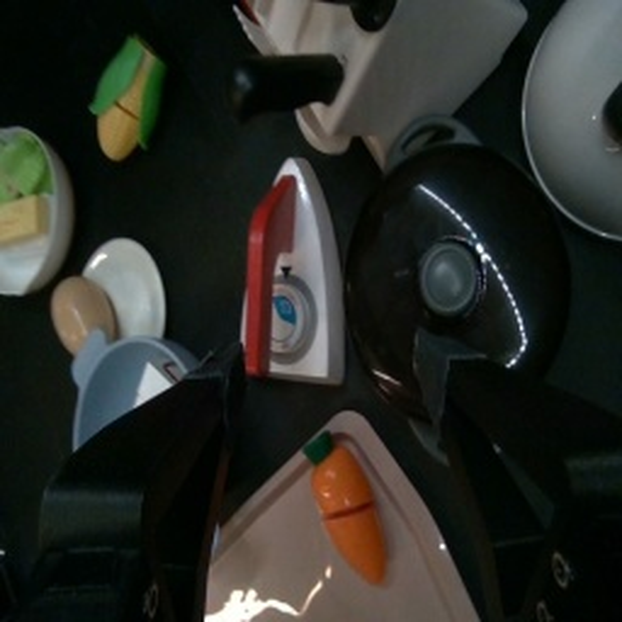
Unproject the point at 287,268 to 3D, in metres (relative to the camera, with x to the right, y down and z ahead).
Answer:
(-0.017, -0.021, 0.258)

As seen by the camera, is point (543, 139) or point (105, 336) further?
point (105, 336)

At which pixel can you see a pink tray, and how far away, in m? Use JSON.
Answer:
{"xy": [268, 574], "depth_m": 0.274}

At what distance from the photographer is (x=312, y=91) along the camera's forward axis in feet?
0.499

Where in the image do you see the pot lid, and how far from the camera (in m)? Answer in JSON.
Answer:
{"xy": [448, 268], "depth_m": 0.172}

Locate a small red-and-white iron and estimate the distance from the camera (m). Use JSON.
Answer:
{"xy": [290, 287], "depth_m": 0.252}

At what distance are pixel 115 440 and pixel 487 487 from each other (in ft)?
0.323

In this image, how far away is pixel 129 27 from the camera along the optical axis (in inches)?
13.72

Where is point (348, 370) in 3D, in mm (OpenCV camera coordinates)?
(25, 32, 266)

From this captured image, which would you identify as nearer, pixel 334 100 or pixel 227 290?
pixel 334 100

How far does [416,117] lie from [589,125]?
0.277ft

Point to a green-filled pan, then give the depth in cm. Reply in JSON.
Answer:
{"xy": [27, 185], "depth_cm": 34.0}

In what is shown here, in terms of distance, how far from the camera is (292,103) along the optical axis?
0.148 metres

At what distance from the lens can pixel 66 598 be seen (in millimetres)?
65

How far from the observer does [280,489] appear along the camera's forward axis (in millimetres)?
273

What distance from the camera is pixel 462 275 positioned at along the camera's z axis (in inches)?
6.67

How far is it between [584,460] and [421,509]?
0.605 feet

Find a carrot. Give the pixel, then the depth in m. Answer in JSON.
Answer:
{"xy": [346, 482], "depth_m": 0.242}

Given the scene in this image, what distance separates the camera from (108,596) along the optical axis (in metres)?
0.065

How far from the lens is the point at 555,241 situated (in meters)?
0.174

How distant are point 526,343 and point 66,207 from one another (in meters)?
0.369

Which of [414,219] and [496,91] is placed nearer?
[414,219]
